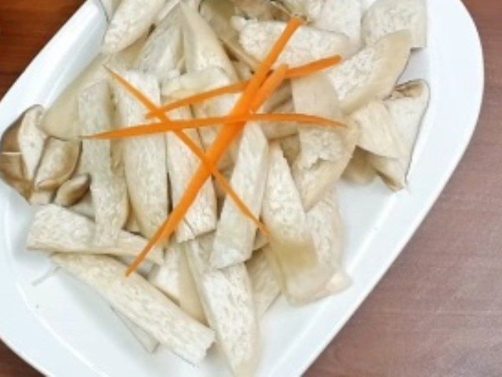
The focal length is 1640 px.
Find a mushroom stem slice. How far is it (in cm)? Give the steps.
Pixel: (141, 304)
Edges: (56, 254), (207, 349)
Apparent span = sqrt((207 - 56)^2 + (349 - 254)^2) = 178 px
Physical span: about 7.1 cm
Distance from the camera = focal length * physical span / apparent span = 1640 * 7.1 / 178 = 65.4 cm
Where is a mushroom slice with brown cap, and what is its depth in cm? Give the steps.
Pixel: (406, 129)
Edges: (389, 186), (414, 80)
Apparent span = sqrt((414 - 389)^2 + (186 - 80)^2) = 109 px
Physical span: about 4.4 cm
Distance from the camera = focal length * physical span / apparent span = 1640 * 4.4 / 109 = 66.2 cm
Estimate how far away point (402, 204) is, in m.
0.66
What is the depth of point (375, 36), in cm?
68.7
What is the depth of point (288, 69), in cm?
65.6
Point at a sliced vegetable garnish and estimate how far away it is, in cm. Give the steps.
Pixel: (222, 139)
Edges: (129, 274), (299, 20)
Apparent span = sqrt((299 - 129)^2 + (274 - 20)^2) = 306 px
Physical span: about 12.0 cm
Distance from the camera = focal length * physical span / apparent span = 1640 * 12.0 / 306 = 64.3 cm
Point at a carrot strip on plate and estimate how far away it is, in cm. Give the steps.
Pixel: (215, 121)
Edges: (84, 136), (343, 123)
Apparent span = sqrt((343 - 84)^2 + (136 - 123)^2) = 259 px
Physical span: about 10.1 cm
Distance from the camera = focal length * physical span / apparent span = 1640 * 10.1 / 259 = 64.0 cm
